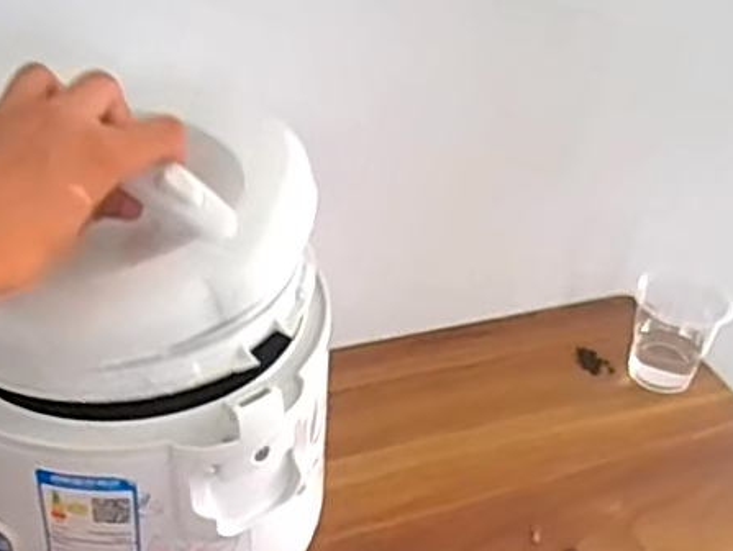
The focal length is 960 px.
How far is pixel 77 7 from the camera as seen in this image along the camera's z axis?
66.0cm

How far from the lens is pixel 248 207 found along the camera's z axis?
0.443 metres

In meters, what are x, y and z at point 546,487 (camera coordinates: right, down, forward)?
(0.121, 0.143, 0.644)

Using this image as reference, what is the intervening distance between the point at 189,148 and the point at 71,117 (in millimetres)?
74

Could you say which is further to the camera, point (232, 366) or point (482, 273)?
point (482, 273)

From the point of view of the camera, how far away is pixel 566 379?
29.08 inches

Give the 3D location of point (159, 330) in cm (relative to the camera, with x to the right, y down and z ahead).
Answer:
(-9.0, 2.4, 41.5)

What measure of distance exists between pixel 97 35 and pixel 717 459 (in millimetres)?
524

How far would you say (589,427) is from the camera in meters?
0.694

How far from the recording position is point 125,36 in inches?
26.56

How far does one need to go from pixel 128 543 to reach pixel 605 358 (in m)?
0.433

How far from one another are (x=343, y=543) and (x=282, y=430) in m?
0.179

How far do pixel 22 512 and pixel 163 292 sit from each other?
0.433 ft

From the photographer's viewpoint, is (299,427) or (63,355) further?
(299,427)

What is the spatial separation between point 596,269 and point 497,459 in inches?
8.63

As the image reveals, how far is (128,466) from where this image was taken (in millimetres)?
422

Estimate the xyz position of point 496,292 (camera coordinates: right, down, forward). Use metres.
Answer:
(0.107, 0.014, 0.797)

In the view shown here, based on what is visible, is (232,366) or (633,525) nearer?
(232,366)

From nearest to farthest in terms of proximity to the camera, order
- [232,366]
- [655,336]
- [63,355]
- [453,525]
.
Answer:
[63,355] < [232,366] < [453,525] < [655,336]

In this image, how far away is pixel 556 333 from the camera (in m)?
0.781

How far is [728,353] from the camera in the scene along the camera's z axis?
94.1cm

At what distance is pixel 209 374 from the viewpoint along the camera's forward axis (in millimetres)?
444

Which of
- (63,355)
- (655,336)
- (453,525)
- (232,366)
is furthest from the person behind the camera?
(655,336)
